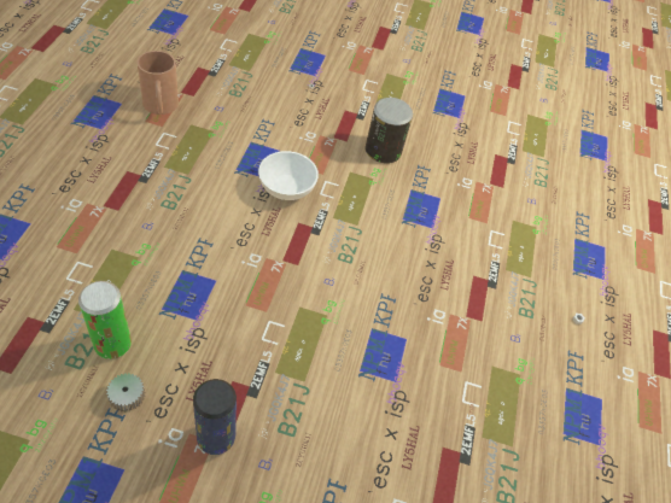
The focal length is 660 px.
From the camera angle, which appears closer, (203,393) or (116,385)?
(203,393)

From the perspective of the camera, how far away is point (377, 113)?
120.9 centimetres

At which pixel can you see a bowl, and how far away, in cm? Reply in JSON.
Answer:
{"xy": [287, 175], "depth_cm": 122.9}

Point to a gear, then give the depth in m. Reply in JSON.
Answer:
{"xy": [126, 392], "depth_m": 0.922}

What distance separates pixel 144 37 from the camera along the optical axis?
141.9cm

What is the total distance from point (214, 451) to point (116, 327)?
21.6 centimetres

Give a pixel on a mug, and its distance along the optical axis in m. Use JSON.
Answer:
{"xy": [158, 86], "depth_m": 1.210}

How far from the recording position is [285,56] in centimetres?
144.6

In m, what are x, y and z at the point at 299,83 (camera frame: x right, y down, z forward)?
(-0.075, -0.356, 1.397)

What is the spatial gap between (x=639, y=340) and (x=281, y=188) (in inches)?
26.73

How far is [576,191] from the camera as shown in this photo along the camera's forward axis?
4.304 ft

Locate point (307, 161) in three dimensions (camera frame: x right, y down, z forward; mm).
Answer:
(-52, -167, 1213)

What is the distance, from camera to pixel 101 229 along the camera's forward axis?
1.107 metres

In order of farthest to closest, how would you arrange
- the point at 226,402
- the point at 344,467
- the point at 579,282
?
the point at 579,282 > the point at 344,467 > the point at 226,402

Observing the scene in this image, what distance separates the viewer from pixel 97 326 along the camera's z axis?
891 millimetres

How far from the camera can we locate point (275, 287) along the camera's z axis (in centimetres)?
108.3

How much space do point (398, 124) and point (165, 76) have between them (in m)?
0.439

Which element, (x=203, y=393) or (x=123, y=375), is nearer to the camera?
(x=203, y=393)

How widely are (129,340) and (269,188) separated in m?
0.355

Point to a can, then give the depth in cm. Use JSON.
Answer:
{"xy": [215, 415], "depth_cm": 80.4}

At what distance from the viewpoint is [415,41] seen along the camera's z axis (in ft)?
5.060
